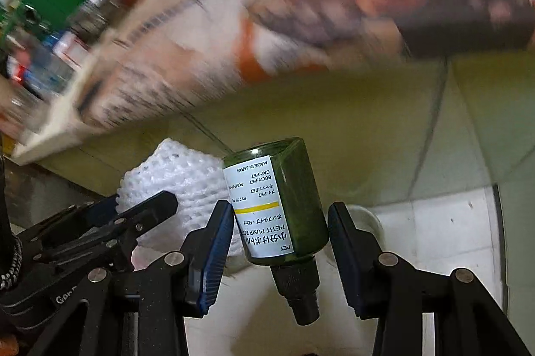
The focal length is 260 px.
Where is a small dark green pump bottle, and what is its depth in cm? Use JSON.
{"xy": [269, 179], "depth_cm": 10.1}
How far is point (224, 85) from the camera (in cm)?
24.7
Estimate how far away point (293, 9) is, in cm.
22.9
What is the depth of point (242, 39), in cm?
23.4
